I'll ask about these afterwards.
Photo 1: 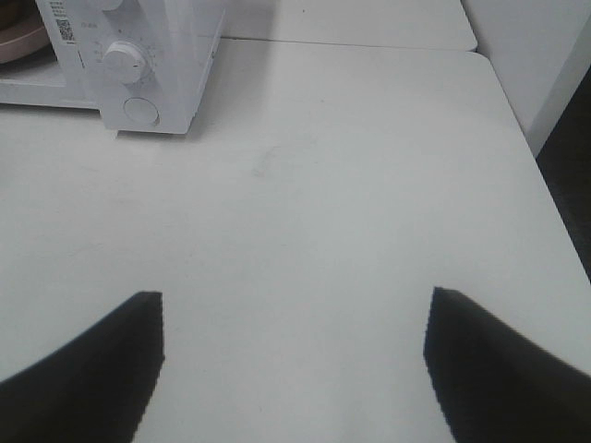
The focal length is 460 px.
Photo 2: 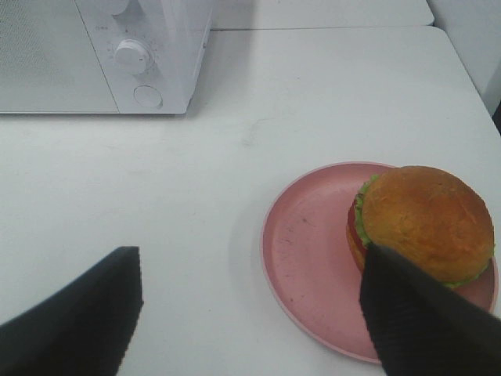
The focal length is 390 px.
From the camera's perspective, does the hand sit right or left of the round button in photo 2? right
